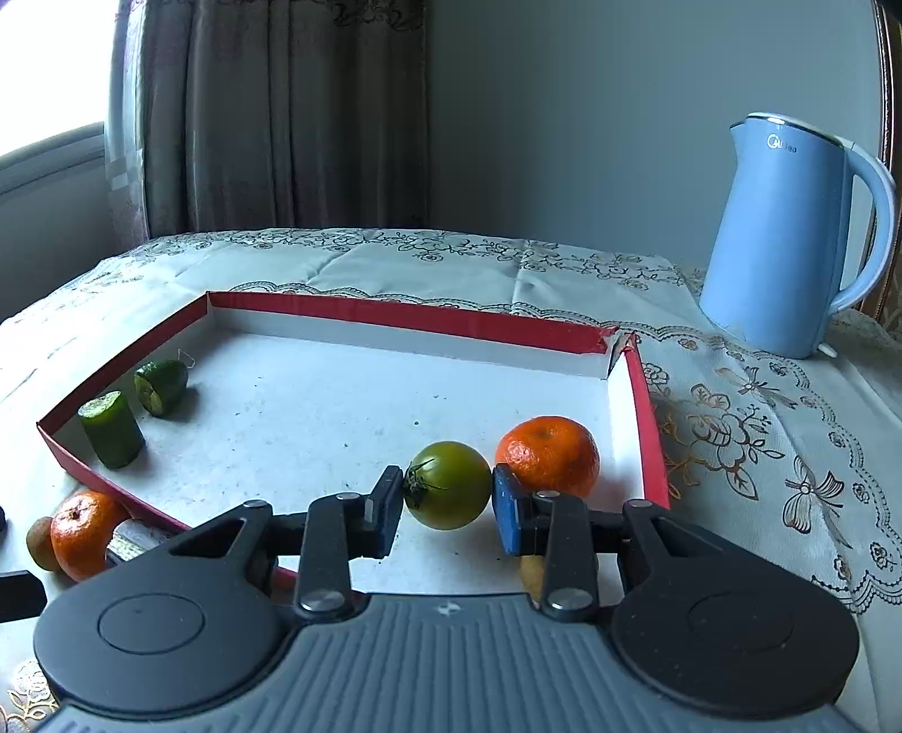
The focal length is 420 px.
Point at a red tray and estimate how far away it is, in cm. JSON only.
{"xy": [395, 313], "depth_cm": 27.5}
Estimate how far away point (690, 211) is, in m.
0.847
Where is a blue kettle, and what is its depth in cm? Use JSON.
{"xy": [790, 237], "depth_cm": 27.2}
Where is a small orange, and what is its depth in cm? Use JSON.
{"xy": [548, 455], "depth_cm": 16.1}
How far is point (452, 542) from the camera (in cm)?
16.2
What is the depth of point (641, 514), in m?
0.082
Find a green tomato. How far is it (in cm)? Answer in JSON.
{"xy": [450, 484], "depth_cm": 12.5}
